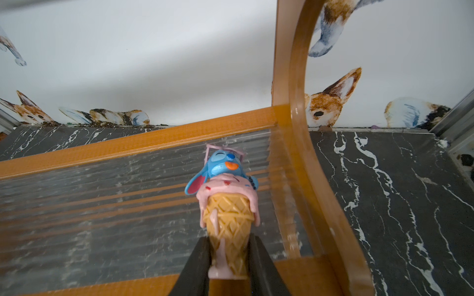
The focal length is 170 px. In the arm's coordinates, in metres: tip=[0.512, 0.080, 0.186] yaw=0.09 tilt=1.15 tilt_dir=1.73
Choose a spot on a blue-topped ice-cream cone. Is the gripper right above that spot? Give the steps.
Blue-topped ice-cream cone: at (228, 205)
Spot straight below the gripper: (231, 244)
Error right in the picture: about 0.000 m
Error up in the picture: about 0.015 m
Picture right, in the arm's axes = (cos(yaw), sin(yaw)) = (cos(0.09), sin(0.09)) = (0.996, 0.090)
Picture up, in the arm's axes = (-sin(yaw), cos(yaw)) = (-0.090, 0.996)
Move = error right * picture right + error up * picture up = 0.000 * (0.996, 0.090) + 0.015 * (-0.090, 0.996) = (-0.001, 0.015) m
Target = tip + move = (0.512, 0.080) + (-0.001, 0.015) = (0.511, 0.095) m
Distance to move = sqrt((-0.001)^2 + 0.015^2) = 0.015 m
Lined up (within 0.02 m)? 0.015 < 0.02, so yes
